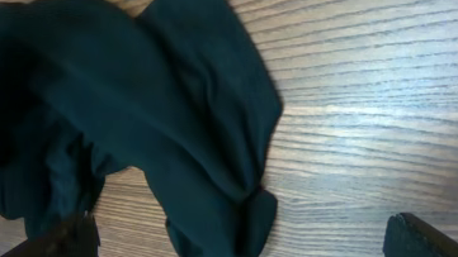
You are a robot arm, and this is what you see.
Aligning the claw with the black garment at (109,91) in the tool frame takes 11.4 centimetres to the left and 8.3 centimetres down.
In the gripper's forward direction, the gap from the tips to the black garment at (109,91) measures 24.7 centimetres.
